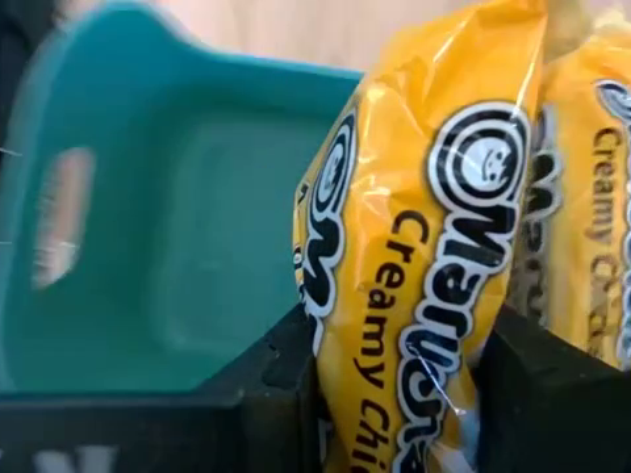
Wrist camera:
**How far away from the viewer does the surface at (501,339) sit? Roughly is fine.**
3 inches

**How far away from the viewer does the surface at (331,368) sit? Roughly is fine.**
3 inches

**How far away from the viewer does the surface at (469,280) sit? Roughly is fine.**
3 inches

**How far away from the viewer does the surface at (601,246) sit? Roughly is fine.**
4 inches

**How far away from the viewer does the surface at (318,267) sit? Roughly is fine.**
3 inches

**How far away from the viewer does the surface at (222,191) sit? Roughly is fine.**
8 inches

